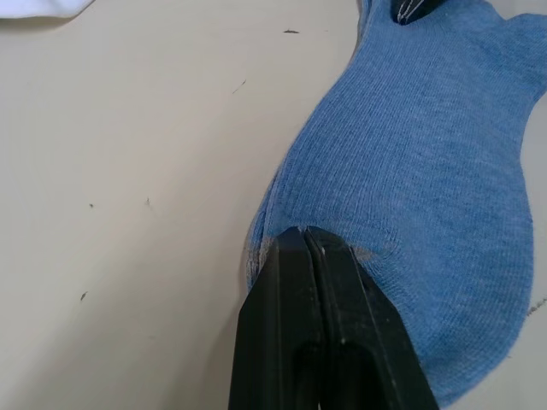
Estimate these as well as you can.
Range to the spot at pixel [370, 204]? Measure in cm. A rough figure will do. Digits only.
11
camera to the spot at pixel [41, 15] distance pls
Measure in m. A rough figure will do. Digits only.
0.15
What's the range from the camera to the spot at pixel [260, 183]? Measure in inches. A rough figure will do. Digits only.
4
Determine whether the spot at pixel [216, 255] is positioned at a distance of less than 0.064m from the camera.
No.
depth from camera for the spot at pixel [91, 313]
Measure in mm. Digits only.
92
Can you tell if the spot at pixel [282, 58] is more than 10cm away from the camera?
Yes.
